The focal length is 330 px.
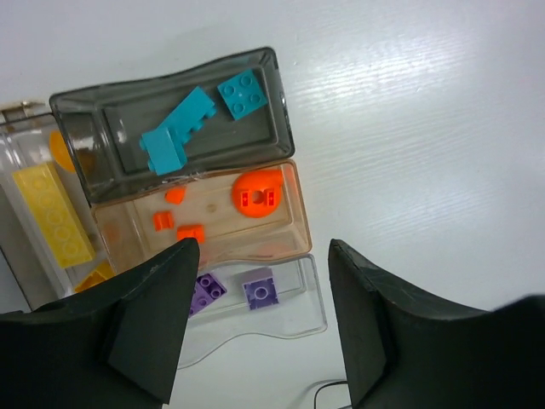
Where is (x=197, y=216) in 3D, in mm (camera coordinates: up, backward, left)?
(-7, -323, 74)

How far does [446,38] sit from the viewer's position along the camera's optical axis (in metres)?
0.302

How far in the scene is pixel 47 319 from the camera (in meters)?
0.060

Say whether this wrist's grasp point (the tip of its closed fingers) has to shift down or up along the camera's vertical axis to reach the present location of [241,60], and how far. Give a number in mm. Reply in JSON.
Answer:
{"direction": "up", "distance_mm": 124}

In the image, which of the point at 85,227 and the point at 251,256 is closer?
the point at 251,256

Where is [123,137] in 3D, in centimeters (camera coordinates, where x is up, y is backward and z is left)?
(6.4, -29.6, 13.5)

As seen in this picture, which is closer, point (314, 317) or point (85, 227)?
point (85, 227)

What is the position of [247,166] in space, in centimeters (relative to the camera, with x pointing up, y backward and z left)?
(3.3, -25.8, 2.1)

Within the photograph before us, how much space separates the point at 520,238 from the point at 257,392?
35.1 centimetres

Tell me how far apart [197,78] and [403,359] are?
0.273 metres

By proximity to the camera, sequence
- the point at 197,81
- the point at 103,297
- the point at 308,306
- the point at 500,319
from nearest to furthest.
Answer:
1. the point at 500,319
2. the point at 103,297
3. the point at 197,81
4. the point at 308,306

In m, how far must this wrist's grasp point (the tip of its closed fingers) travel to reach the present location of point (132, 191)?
0.149

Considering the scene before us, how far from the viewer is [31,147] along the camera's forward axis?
0.948ft

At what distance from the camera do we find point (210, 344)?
36.7cm

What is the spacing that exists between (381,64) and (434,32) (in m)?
0.055

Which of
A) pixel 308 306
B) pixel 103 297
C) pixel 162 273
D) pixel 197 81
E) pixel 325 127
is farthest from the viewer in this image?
pixel 308 306

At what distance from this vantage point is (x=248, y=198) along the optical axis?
1.005ft

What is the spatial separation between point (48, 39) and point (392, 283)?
1.068 feet

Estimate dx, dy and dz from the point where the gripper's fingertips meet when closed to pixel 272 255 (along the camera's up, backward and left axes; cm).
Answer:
(-2.2, -13.0, -0.4)

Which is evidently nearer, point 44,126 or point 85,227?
point 44,126

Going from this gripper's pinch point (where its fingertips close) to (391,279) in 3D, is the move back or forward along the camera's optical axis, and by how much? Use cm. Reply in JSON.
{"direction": "back", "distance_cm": 5.4}

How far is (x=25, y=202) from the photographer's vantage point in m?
0.297

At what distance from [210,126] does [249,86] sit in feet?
0.171

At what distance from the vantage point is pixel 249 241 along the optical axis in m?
0.335

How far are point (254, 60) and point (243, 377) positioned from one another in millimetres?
337

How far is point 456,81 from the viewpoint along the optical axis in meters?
0.314

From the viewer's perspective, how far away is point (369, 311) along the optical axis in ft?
0.283
